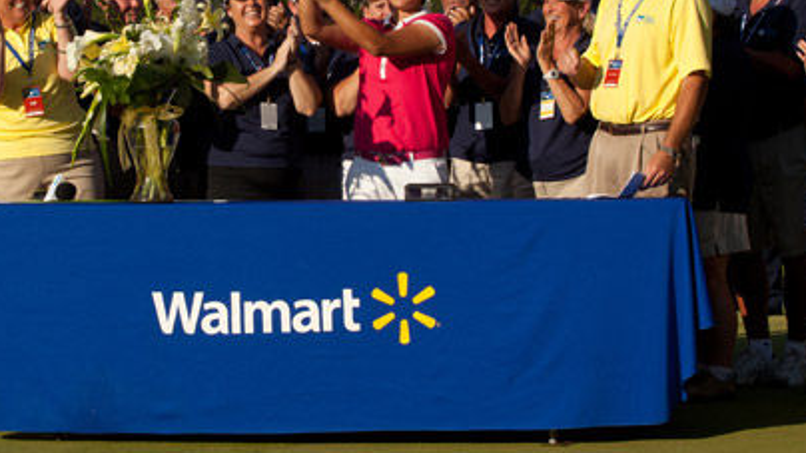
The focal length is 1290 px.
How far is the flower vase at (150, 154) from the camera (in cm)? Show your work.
Endpoints: (154, 116), (148, 202)
Physical span ≈ 36.5 cm
Apparent span = √((154 − 148)² + (202 − 116)²) = 86 px
Depth = focal length × physical span / apparent span = 1290 × 36.5 / 86 = 547.5 cm
